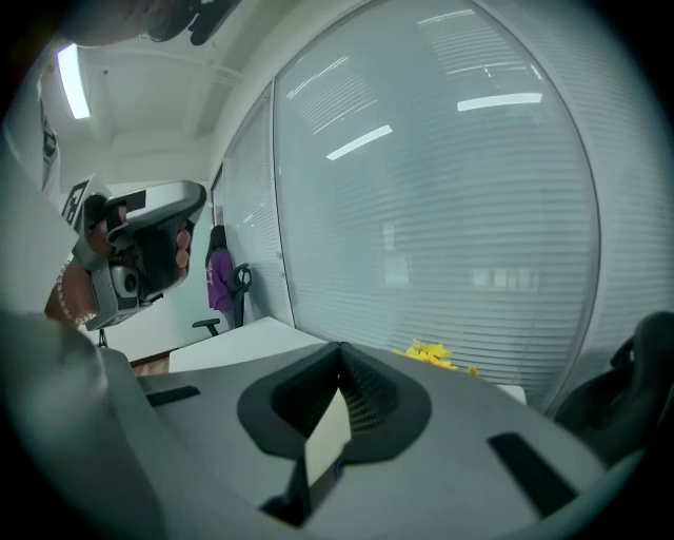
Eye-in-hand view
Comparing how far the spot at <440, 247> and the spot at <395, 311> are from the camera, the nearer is the spot at <440, 247>.
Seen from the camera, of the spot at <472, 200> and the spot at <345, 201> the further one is the spot at <345, 201>.
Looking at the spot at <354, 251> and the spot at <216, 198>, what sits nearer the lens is the spot at <354, 251>.
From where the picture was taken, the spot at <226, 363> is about 48.9 centimeters away.
